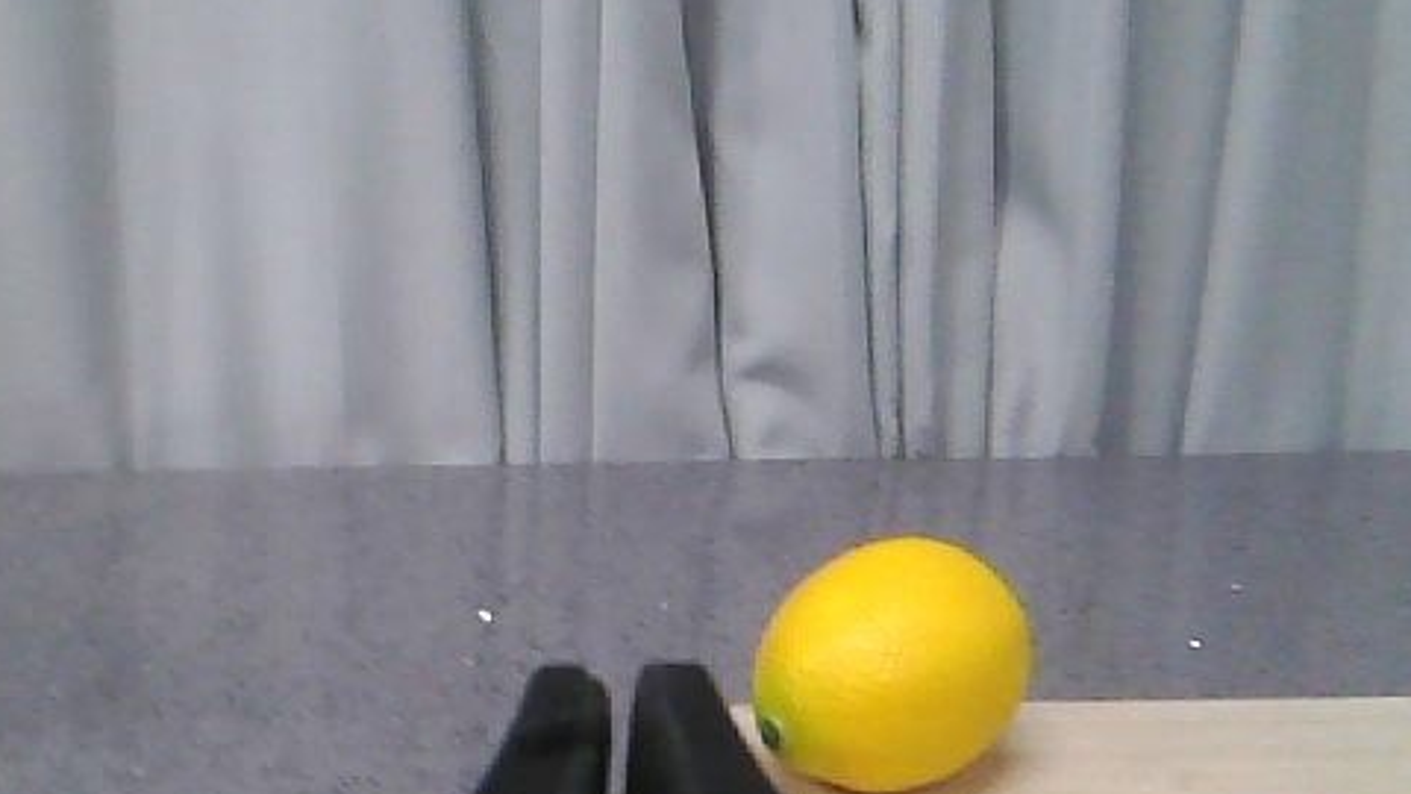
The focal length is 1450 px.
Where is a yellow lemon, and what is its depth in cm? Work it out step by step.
Position in the image: (892, 680)
Edges: (852, 790), (935, 541)
Size in pixels = sqrt((935 - 852)**2 + (790 - 541)**2) = 262 px
Actual size ~ 7.3 cm
Distance = focal length * actual size / size in pixels = 1450 * 7.3 / 262 = 40.4 cm
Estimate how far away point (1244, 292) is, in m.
0.792
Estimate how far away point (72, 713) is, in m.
0.491
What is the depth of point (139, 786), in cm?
44.5
